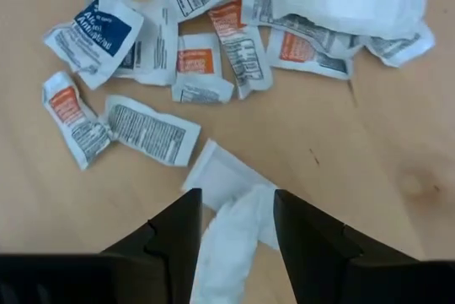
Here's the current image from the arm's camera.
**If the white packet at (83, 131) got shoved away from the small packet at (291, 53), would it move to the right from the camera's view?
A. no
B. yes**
A

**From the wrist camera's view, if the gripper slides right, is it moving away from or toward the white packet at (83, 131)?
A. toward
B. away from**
B

